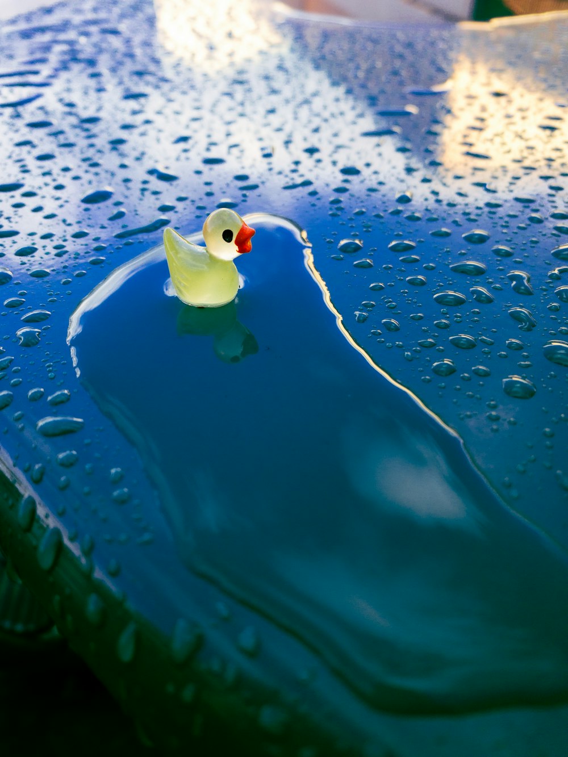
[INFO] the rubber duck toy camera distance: 14 centimetres.
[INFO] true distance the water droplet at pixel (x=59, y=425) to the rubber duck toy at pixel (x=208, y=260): 4 centimetres.
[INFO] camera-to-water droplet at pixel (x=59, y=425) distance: 12 centimetres.
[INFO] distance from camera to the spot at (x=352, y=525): 11 centimetres.
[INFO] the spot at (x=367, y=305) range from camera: 15 centimetres.
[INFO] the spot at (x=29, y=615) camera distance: 17 centimetres.
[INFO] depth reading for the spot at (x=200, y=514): 11 centimetres.
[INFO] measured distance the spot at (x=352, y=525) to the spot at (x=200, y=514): 2 centimetres.
